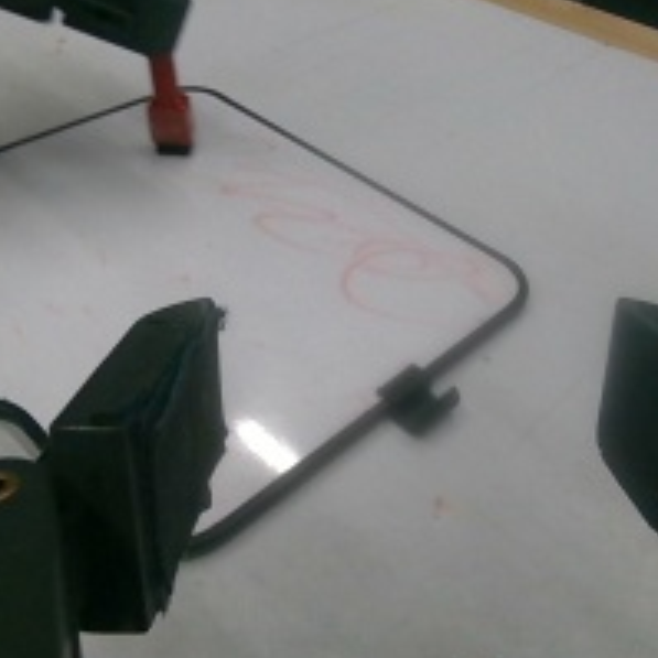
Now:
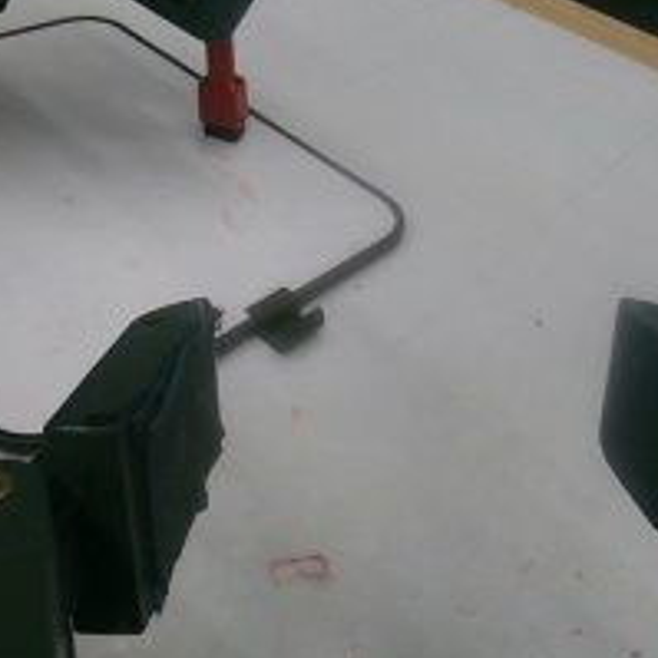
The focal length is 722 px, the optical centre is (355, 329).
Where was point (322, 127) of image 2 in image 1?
[428, 186]
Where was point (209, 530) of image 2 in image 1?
[363, 640]
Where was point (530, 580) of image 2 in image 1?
out of view
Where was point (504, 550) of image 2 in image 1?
out of view
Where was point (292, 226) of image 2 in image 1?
[412, 296]
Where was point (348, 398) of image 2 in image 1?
[492, 485]
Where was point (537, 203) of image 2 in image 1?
out of view
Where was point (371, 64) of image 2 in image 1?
[470, 116]
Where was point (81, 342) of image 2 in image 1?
hidden
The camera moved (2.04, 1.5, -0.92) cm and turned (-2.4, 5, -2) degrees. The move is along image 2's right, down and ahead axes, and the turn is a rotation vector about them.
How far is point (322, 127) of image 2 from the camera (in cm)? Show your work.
Same point in image 1: (428, 186)
Lens distortion: small
Corrected for the turn = (428, 186) rotated by (2.4, -5, 2) degrees = (371, 157)
Disparity in x = 371 - 322 = 49 px
Pixels from centre = 371 - 355 = 16 px
Depth = (focal length × move right - pixels from centre × move ahead) / disparity = (722 × 2.04 - 16 × (-0.92)) / 49 = (1472.88 - (-14.72)) / 49 = 1487.6 / 49 = 30.4 cm
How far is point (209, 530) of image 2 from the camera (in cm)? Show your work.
Same point in image 1: (363, 640)
Lens distortion: small
Corrected for the turn = (363, 640) rotated by (2.4, -5, 2) degrees = (290, 605)
Disparity in x = 290 - 209 = 81 px
Pixels from centre = 290 - 355 = -65 px
Depth = (focal length × move right - pixels from centre × move ahead) / disparity = (722 × 2.04 - (-65) × (-0.92)) / 81 = (1472.88 - 59.8) / 81 = 1413.08 / 81 = 17.4 cm
